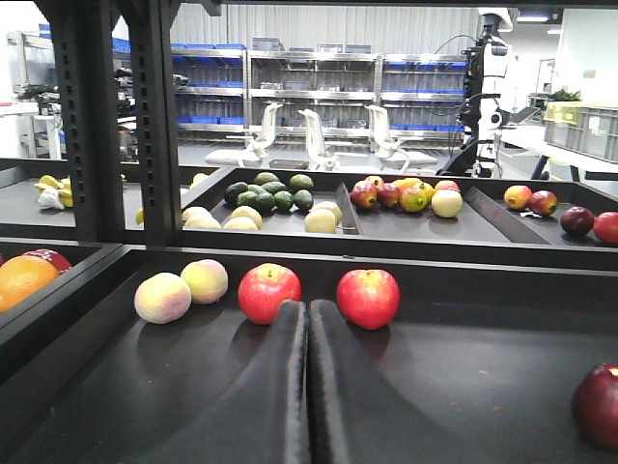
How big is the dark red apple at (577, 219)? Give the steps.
Physical size ~ 7.4 cm
Opposite edges: (567, 231), (588, 209)
Size in pixels = sqrt((588 - 567)**2 + (231 - 209)**2) = 30 px
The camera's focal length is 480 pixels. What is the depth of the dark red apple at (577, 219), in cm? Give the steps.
Depth = focal length * physical size / size in pixels = 480 * 7.4 / 30 = 118.4 cm
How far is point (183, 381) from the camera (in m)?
0.604
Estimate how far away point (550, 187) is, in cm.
152.6
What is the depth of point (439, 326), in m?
0.752
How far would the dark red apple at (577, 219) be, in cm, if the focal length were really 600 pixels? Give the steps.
Depth = focal length * physical size / size in pixels = 600 * 7.4 / 30 = 148.0 cm
